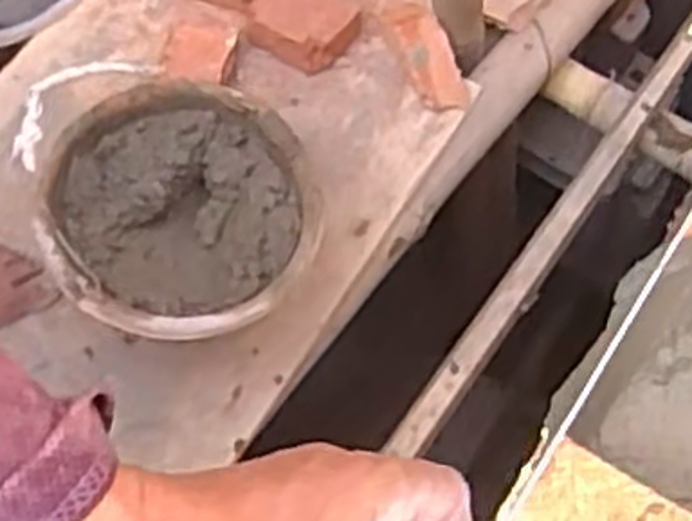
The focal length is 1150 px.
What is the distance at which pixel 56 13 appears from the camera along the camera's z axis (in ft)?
4.424

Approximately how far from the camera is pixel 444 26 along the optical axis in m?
1.243

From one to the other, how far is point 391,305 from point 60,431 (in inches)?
70.84

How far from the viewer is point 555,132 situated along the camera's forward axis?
2.009m

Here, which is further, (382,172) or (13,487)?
(382,172)

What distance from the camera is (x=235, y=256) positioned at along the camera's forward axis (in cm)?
107.6

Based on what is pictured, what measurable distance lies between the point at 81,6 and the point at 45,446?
110.4 centimetres

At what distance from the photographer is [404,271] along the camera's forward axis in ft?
6.943

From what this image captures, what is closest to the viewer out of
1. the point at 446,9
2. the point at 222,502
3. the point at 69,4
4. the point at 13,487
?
the point at 13,487

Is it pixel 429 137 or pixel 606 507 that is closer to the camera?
pixel 606 507

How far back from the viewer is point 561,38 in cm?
138.7

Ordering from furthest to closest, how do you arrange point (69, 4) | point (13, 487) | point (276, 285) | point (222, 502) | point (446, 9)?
1. point (69, 4)
2. point (446, 9)
3. point (276, 285)
4. point (222, 502)
5. point (13, 487)

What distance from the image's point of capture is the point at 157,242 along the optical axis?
3.623 ft

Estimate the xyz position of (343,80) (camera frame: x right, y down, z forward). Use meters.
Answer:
(-0.003, -0.205, 1.301)

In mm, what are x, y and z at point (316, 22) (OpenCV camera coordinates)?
(-33, -261, 1254)

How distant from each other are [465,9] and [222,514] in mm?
946

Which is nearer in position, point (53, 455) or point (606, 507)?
point (53, 455)

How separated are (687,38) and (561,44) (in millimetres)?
161

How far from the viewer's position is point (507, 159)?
6.782 ft

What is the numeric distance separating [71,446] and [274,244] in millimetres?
748

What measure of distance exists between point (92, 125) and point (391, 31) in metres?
0.341

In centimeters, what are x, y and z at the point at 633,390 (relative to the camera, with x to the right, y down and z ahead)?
(10.9, 5.0, 43.2)

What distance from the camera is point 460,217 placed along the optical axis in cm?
211.3
